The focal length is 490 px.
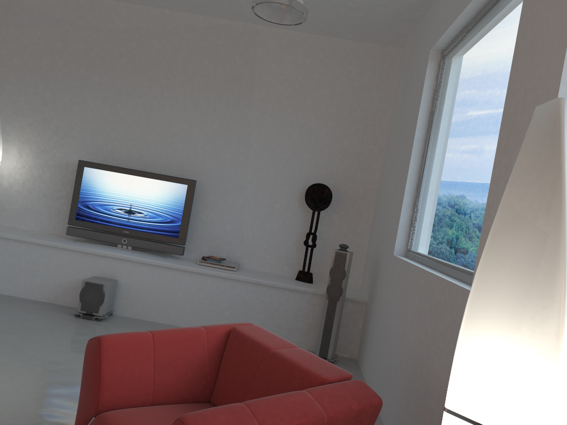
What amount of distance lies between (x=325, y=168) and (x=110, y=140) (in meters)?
2.57

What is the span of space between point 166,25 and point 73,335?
364 centimetres

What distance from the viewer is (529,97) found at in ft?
5.41

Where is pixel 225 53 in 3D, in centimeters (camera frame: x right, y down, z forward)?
(-69, -187, 578)

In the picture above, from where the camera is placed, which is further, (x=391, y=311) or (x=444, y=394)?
(x=391, y=311)

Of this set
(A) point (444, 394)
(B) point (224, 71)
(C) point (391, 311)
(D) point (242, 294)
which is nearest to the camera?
(A) point (444, 394)

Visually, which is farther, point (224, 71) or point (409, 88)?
point (224, 71)

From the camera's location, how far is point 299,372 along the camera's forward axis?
2261mm

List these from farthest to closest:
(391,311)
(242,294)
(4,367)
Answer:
1. (242,294)
2. (391,311)
3. (4,367)

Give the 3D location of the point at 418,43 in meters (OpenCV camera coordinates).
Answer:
(1.33, -1.66, 4.83)

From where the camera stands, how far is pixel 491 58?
3.04 metres

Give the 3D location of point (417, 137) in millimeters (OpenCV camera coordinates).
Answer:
(1162, -649, 4249)

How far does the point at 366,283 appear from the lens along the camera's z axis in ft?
17.7

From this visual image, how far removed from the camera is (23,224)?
5854 mm

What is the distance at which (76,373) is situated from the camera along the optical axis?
3.54 meters

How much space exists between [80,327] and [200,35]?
351cm

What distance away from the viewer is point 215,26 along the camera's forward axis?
578 cm

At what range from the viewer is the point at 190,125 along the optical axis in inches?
228

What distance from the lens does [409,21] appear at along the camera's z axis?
16.2ft

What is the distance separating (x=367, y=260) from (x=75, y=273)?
3197 mm

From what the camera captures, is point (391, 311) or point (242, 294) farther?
point (242, 294)

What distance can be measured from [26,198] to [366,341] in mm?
4259

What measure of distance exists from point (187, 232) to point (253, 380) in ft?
11.2
